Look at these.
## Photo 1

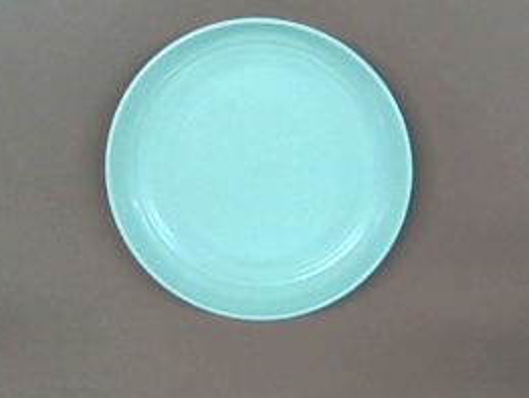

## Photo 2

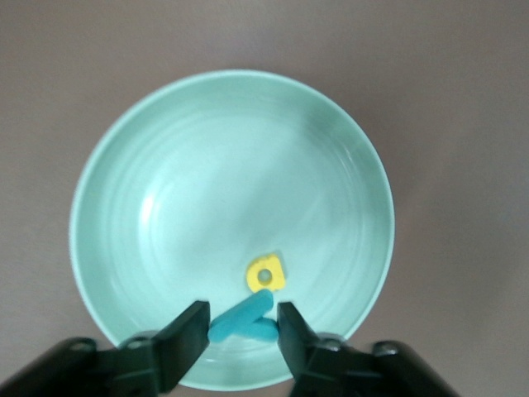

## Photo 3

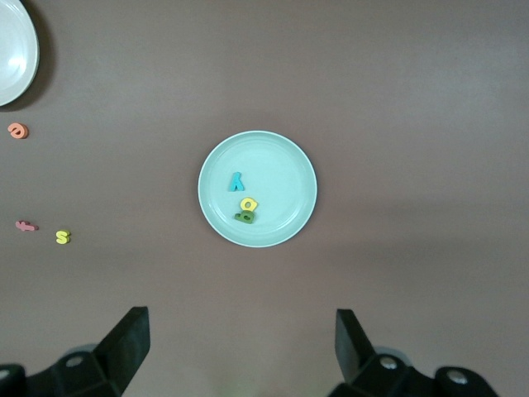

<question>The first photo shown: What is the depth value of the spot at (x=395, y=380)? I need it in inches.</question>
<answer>22</answer>
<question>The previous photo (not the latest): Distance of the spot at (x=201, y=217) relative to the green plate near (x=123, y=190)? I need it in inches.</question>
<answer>2</answer>
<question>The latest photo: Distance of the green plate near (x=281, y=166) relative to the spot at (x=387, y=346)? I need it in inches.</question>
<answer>16</answer>
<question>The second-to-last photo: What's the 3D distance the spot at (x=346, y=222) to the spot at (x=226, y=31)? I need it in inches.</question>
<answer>6</answer>
